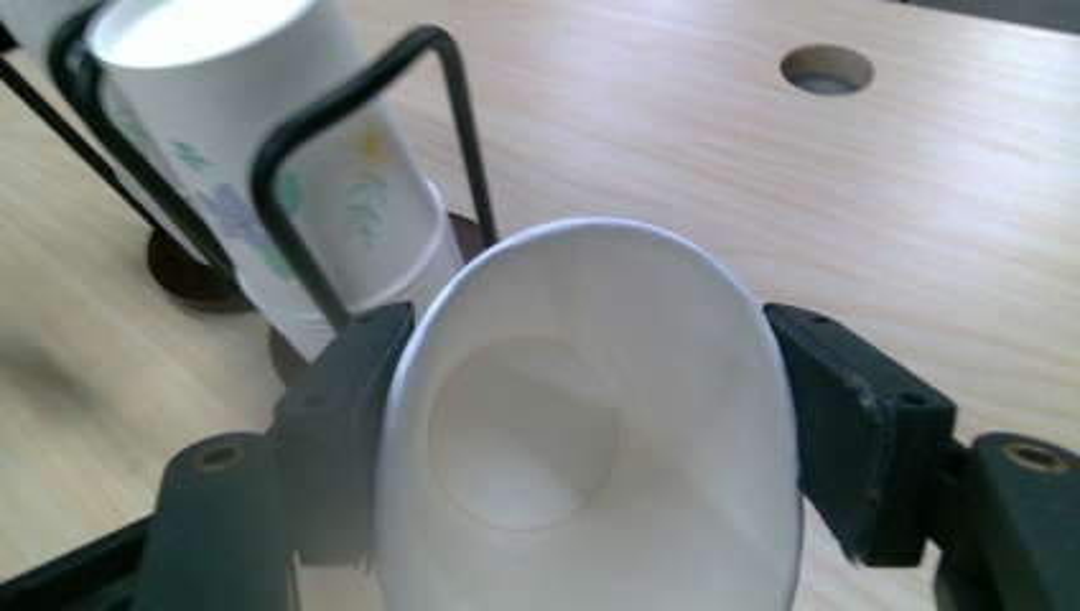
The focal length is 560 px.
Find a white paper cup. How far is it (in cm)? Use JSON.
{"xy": [587, 490], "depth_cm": 13.7}
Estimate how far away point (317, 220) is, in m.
0.15
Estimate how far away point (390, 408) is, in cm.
7.6
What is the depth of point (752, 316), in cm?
8.8
